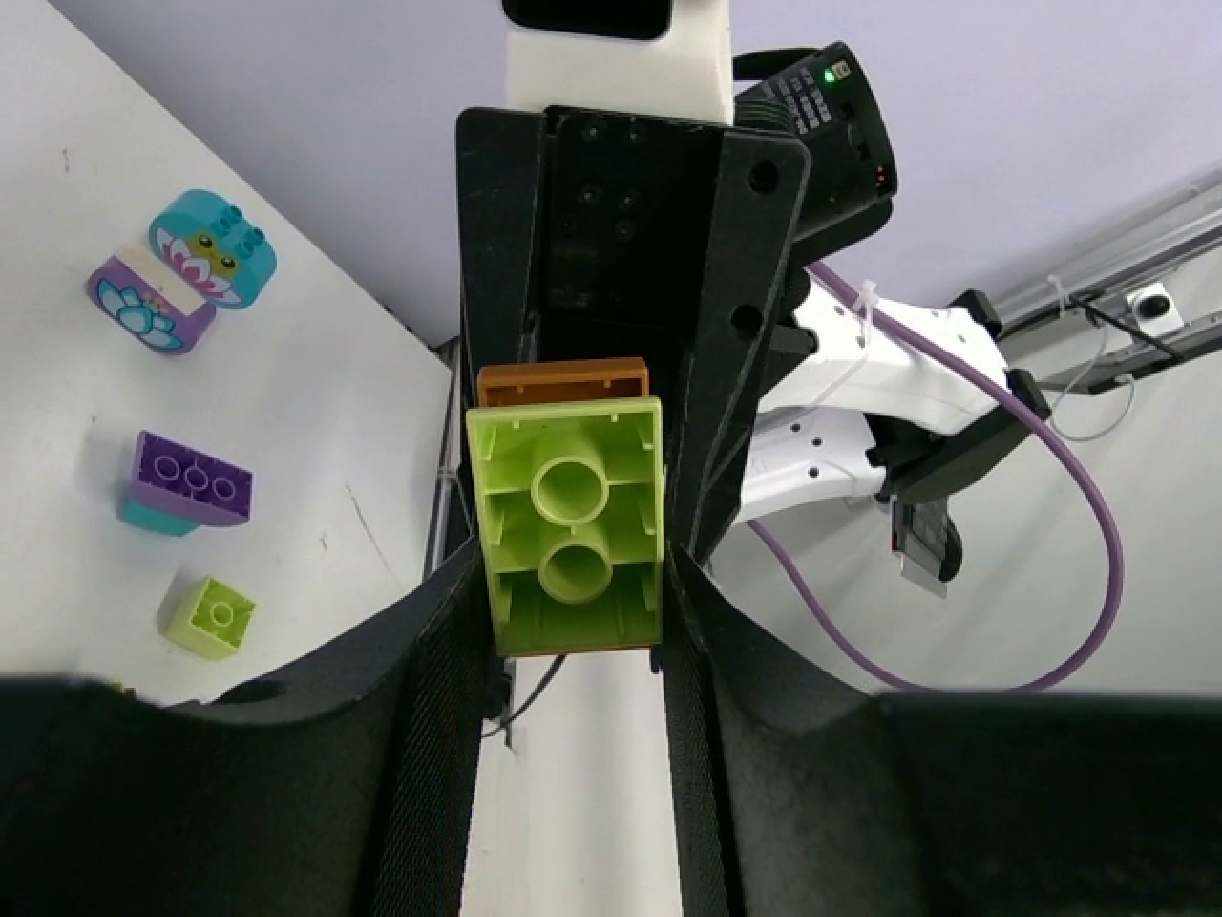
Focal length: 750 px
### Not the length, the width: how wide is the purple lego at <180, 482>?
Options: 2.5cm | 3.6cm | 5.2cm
3.6cm

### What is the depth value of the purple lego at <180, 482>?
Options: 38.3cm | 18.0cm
38.3cm

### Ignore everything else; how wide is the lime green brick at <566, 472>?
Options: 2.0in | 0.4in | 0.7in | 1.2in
1.2in

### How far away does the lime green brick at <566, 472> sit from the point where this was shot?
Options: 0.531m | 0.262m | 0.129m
0.129m

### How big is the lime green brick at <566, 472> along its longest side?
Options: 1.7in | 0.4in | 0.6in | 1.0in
1.7in

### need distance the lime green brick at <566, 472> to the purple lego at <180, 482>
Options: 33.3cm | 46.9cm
33.3cm

